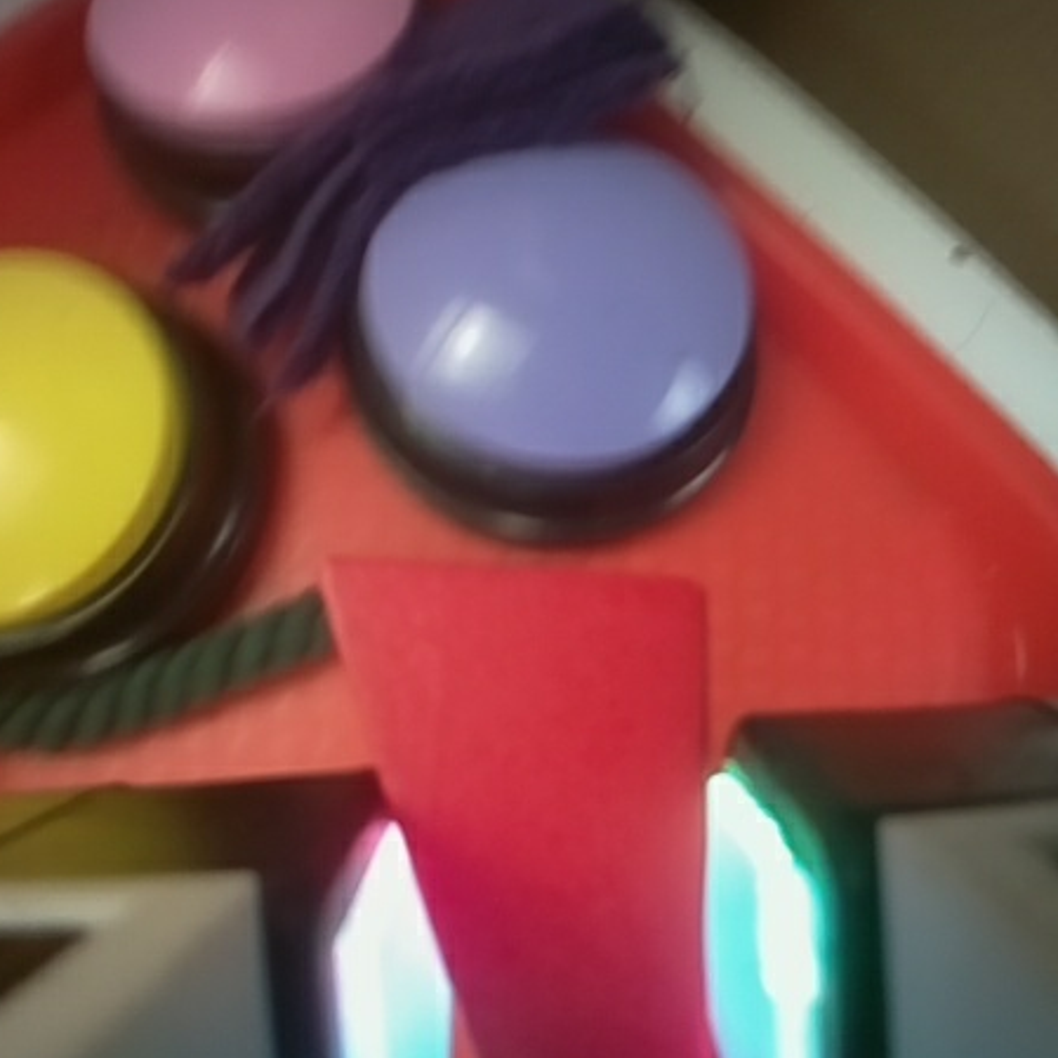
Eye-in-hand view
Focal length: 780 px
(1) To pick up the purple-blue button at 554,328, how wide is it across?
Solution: It's about 75 millimeters across.
